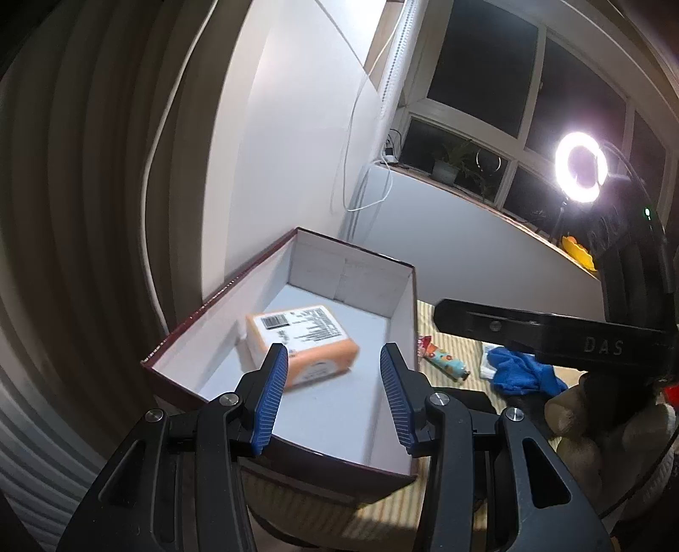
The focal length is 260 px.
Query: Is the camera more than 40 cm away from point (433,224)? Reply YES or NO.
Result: YES
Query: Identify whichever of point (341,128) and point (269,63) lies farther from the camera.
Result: Point (341,128) sits farther back.
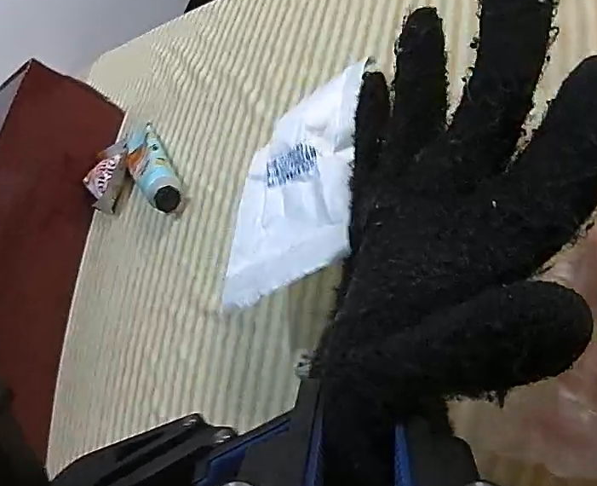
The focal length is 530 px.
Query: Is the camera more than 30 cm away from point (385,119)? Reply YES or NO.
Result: NO
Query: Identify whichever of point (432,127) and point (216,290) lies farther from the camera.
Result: Point (216,290) sits farther back.
